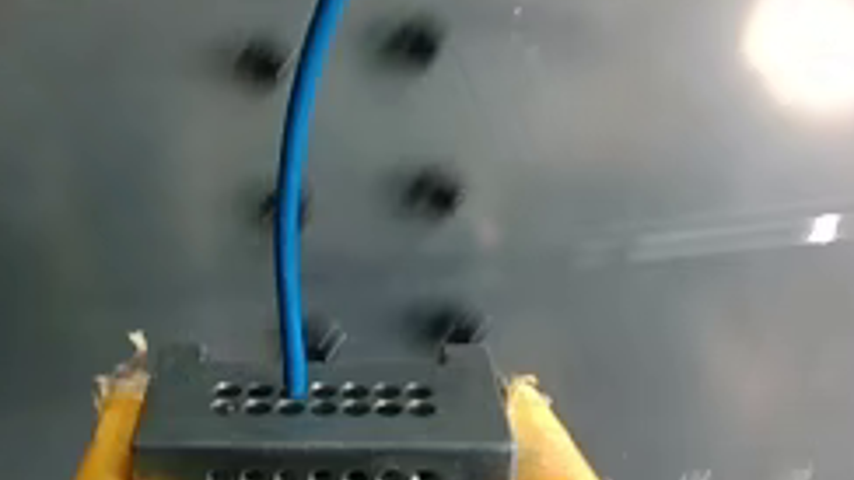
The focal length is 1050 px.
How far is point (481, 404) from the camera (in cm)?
12.0
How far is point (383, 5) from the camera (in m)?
0.204
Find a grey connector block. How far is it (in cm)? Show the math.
Position in the image: (376, 453)
Endpoints: (138, 436), (509, 436)
Apparent size = 509 - 138 = 371 px
Real size ≈ 4.1 cm
Depth = focal length * real size / apparent size = 1050 * 4.1 / 371 = 11.6 cm
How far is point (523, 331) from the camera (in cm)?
21.5
